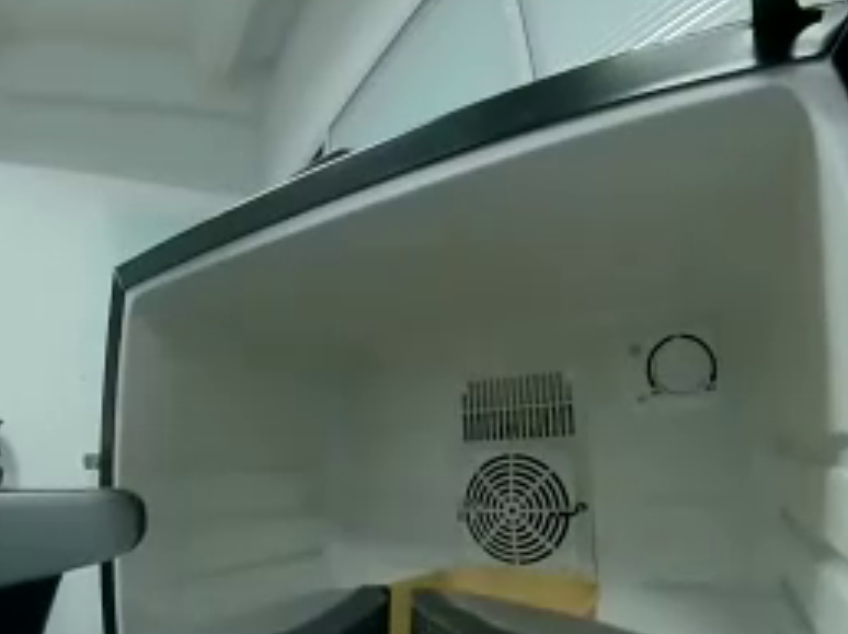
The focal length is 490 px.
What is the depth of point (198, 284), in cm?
28.0
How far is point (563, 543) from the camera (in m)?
0.329
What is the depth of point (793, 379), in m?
0.194
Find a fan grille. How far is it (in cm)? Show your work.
Position in the image: (514, 504)
Edge pixels: (477, 468), (558, 550)
Span in pixels = sqrt((558 - 477)**2 + (550 - 468)**2) = 115 px
True span ~ 8.4 cm
Distance = focal length * true span / span in pixels = 490 * 8.4 / 115 = 35.8 cm
